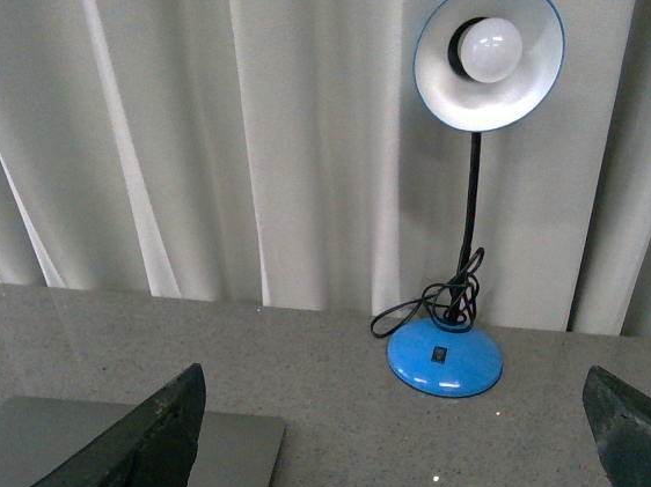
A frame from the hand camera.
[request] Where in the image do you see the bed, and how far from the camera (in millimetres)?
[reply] can't see any bed
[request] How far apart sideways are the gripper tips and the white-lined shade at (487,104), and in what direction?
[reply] 111 millimeters to the right
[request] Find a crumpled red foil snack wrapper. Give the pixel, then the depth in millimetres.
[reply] no crumpled red foil snack wrapper in view
